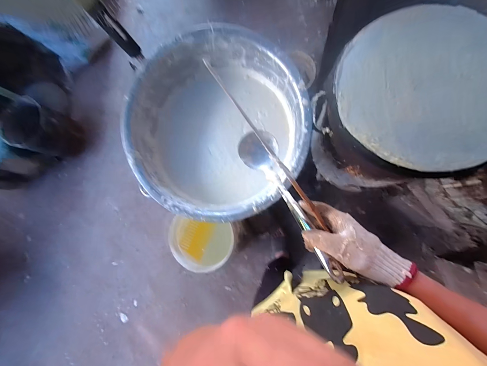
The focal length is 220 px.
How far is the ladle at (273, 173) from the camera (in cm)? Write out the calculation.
Opposite edges: (239, 141), (344, 279)
True size ≈ 32.6 cm
Apparent size = √((344 − 239)² + (279 − 141)²) = 173 px
Depth = focal length × true size ÷ apparent size = 220 × 32.6 ÷ 173 = 41.5 cm
